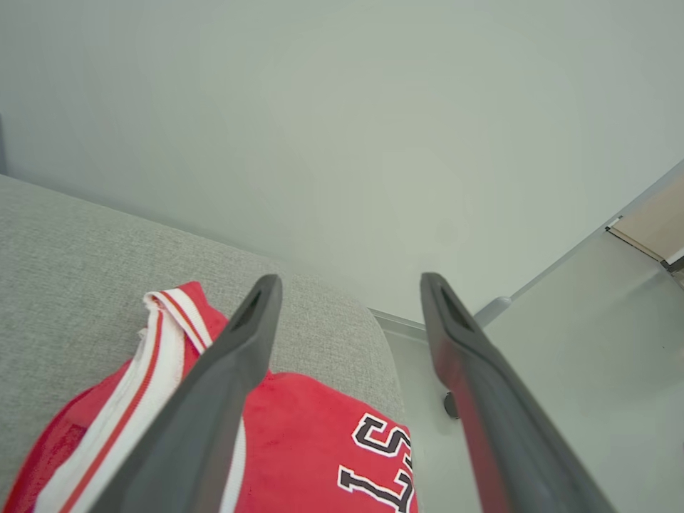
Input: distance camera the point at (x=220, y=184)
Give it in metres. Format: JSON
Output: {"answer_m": 0.542}
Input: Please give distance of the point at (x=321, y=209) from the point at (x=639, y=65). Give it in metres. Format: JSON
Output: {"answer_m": 0.500}
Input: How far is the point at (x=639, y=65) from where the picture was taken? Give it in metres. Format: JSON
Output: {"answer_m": 0.473}
